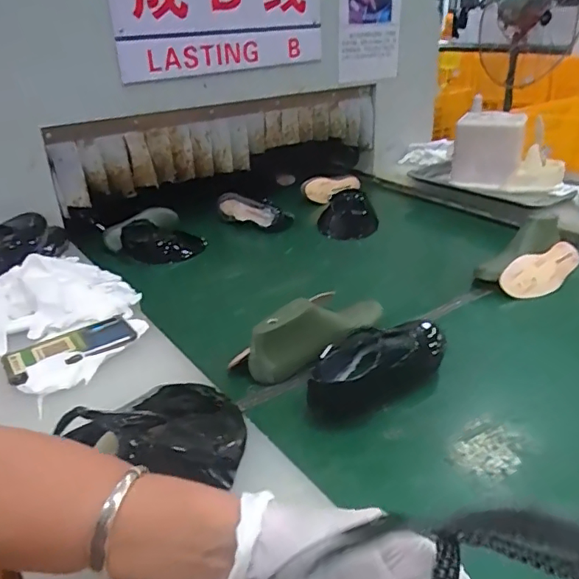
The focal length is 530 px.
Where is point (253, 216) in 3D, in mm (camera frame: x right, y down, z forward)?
(-84, -168, 1236)

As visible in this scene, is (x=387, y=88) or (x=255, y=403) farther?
(x=387, y=88)

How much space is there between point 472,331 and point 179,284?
53.0 cm

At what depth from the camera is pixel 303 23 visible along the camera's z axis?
113.9cm

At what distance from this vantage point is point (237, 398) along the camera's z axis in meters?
0.713

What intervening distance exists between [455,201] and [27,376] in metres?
1.016

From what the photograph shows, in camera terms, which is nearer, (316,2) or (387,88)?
(316,2)

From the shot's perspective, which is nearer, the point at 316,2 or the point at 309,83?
the point at 316,2

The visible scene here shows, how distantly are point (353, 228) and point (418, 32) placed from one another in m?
0.542

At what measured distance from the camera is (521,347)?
78.0 cm

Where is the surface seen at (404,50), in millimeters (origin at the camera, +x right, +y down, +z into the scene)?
(283, -590, 1317)

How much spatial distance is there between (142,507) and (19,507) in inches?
2.52

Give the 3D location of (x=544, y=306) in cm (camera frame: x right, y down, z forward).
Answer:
(41.6, 2.7, 87.1)

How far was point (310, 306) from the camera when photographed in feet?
2.374

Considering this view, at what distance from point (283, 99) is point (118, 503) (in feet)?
3.607

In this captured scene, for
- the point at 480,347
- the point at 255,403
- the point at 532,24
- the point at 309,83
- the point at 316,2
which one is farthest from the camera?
the point at 532,24

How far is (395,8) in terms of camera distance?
1273mm

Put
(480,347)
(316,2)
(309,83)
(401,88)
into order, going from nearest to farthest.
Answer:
(480,347) < (316,2) < (309,83) < (401,88)

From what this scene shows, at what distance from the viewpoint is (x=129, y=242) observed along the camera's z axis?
110.2 cm

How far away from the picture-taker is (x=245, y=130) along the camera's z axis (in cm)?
121.7

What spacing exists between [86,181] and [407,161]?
854 millimetres

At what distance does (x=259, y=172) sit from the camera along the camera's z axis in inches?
56.41

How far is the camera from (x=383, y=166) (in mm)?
1503
